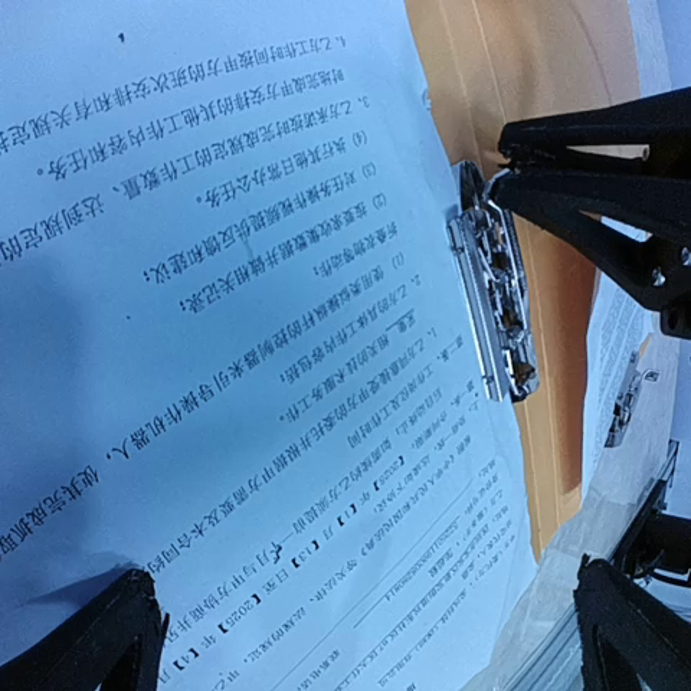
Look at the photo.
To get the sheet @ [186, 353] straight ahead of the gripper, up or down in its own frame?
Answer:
Up
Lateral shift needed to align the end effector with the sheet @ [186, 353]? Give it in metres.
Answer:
0.036 metres to the left
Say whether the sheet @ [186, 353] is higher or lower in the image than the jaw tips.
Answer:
Higher
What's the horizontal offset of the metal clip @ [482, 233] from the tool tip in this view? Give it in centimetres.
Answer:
4.0 centimetres to the right
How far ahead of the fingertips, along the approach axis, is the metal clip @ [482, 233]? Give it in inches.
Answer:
Around 3.9 inches
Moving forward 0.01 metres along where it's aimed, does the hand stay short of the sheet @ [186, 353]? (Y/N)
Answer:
Y
